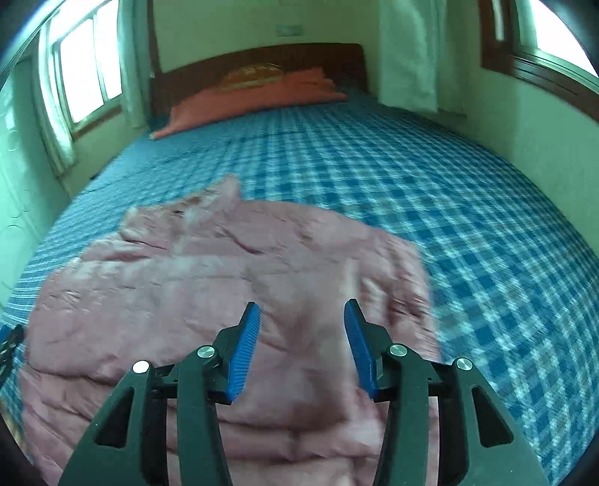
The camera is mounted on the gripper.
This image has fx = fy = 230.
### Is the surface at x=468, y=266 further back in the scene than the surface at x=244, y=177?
no

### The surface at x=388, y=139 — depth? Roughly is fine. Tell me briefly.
I'd say 506 millimetres.

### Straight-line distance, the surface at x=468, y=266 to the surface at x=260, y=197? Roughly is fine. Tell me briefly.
Looks like 298 millimetres.

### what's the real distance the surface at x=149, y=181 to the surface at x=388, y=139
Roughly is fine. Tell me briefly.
About 611 millimetres, straight-line.

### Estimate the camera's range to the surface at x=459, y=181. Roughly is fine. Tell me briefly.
That's 350 millimetres.

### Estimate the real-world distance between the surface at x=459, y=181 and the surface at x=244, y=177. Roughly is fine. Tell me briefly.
~404 millimetres

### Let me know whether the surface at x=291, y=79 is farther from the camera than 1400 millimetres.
no

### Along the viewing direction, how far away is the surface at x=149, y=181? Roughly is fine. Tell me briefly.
468 millimetres or so.

